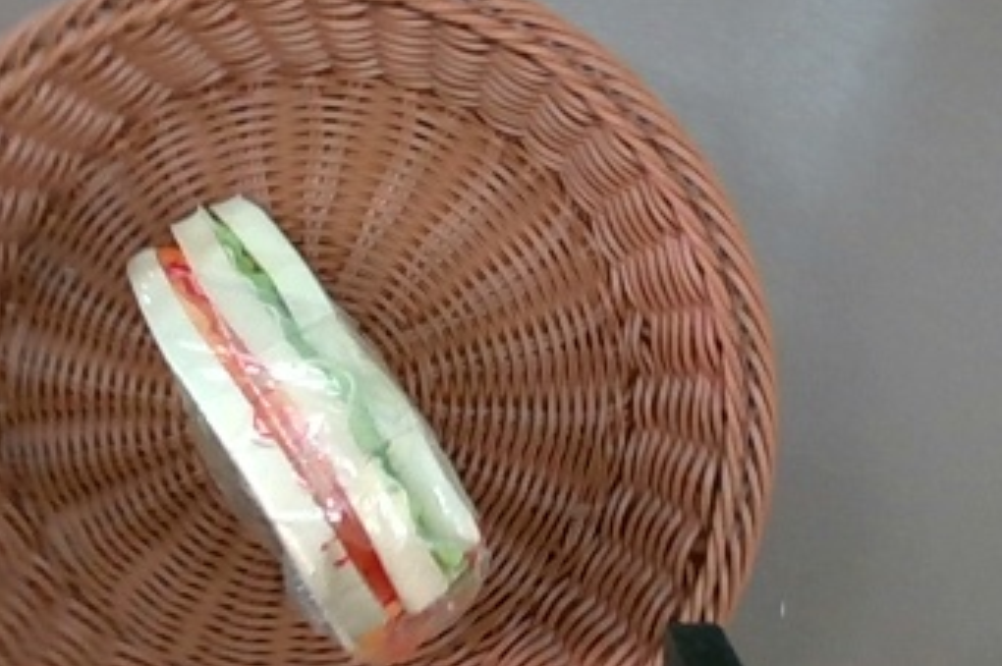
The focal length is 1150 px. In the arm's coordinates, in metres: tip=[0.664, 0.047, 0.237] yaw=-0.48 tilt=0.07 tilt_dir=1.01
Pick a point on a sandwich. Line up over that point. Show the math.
Sandwich: at (307, 425)
Where the gripper would land: (355, 351)
Error right in the picture ≈ -0.012 m
Error up in the picture ≈ -0.016 m
Picture right, in the arm's axes = (cos(yaw), sin(yaw)) = (cos(-0.48), sin(-0.48)) = (0.887, -0.462)
Picture up, in the arm's axes = (-sin(yaw), cos(yaw)) = (0.462, 0.887)
Move = error right * picture right + error up * picture up = -0.012 * (0.887, -0.462) + (-0.016) * (0.462, 0.887) = (-0.018, -0.009) m
Goal = tip + move = (0.664, 0.047) + (-0.018, -0.009) = (0.646, 0.038) m
Length of the move = sqrt((-0.018)^2 + (-0.009)^2) = 0.02012 m
Lined up before moving (within 0.02 m)? 0.02012 >= 0.02, so no
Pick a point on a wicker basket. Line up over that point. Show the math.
Wicker basket: at (16, 384)
Where the gripper would land: (355, 351)
Error right in the picture ≈ -0.120 m
Error up in the picture ≈ -0.024 m
Picture right, in the arm's axes = (cos(yaw), sin(yaw)) = (cos(-0.48), sin(-0.48)) = (0.887, -0.462)
Picture up, in the arm's axes = (-sin(yaw), cos(yaw)) = (0.462, 0.887)
Move = error right * picture right + error up * picture up = -0.120 * (0.887, -0.462) + (-0.024) * (0.462, 0.887) = (-0.118, 0.034) m
Goal = tip + move = (0.664, 0.047) + (-0.118, 0.034) = (0.546, 0.081) m
Length of the move = sqrt((-0.118)^2 + 0.034^2) = 0.123 m
Lined up before moving (within 0.02 m)? 0.123 >= 0.02, so no
